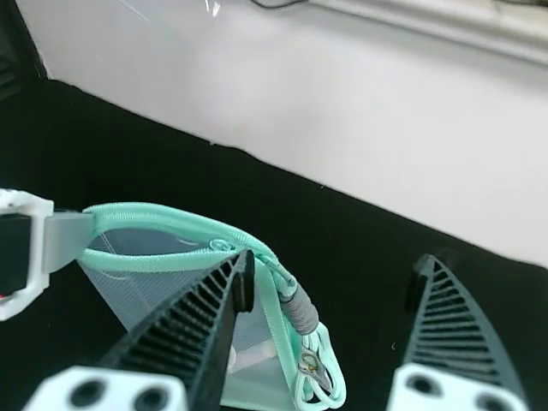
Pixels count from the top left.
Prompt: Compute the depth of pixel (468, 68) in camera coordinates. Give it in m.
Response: 0.352 metres

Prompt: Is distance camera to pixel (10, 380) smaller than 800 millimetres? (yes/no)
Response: yes

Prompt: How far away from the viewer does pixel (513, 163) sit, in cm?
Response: 39.3 centimetres

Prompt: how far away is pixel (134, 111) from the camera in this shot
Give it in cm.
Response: 63.7 centimetres

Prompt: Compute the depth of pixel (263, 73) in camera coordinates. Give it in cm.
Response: 46.4 centimetres

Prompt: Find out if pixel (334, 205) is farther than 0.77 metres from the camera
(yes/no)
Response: no

